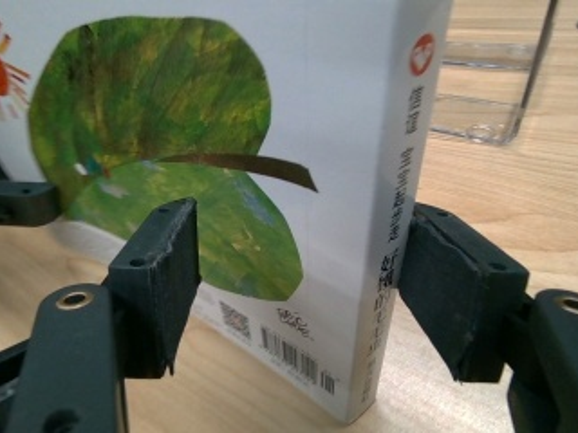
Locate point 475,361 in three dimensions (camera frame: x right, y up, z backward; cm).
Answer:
(3.6, -2.8, -7.7)

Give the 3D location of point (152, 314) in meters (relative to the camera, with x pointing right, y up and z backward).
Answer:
(-0.025, -0.018, -0.070)

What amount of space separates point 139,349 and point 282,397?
0.087 m

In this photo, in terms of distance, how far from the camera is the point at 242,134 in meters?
0.082

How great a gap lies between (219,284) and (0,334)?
13.3 centimetres

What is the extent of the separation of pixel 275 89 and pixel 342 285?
43mm

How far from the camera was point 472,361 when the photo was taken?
7.7cm

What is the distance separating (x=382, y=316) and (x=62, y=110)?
0.422 ft

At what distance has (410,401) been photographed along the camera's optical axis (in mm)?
138

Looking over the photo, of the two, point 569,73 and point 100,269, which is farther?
point 569,73

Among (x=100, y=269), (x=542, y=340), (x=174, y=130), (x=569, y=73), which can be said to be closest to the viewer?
(x=542, y=340)

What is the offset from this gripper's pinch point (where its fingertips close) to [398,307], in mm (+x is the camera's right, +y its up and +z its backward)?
(43, -31, -52)

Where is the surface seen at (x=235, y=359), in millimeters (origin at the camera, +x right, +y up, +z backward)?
(-22, -58, -158)

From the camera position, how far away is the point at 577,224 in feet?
0.601

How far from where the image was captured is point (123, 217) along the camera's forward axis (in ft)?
0.524

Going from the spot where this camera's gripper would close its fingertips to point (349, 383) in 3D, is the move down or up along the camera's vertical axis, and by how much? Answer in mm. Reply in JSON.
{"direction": "down", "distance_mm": 36}

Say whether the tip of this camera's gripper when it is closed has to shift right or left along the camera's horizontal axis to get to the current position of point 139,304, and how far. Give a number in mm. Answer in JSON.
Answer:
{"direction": "left", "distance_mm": 29}

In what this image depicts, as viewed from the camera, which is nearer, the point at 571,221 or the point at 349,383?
the point at 349,383

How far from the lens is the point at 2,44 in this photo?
131 millimetres

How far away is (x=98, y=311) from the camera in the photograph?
63mm

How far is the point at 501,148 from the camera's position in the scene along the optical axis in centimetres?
23.1

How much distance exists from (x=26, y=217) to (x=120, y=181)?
2.57 inches

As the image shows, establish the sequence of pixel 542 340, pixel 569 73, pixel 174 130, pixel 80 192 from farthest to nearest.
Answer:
pixel 569 73
pixel 80 192
pixel 174 130
pixel 542 340

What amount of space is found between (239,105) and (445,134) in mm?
204

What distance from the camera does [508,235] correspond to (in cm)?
18.4

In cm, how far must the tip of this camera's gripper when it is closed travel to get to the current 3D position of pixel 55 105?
10.2

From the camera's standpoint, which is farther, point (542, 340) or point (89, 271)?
point (89, 271)
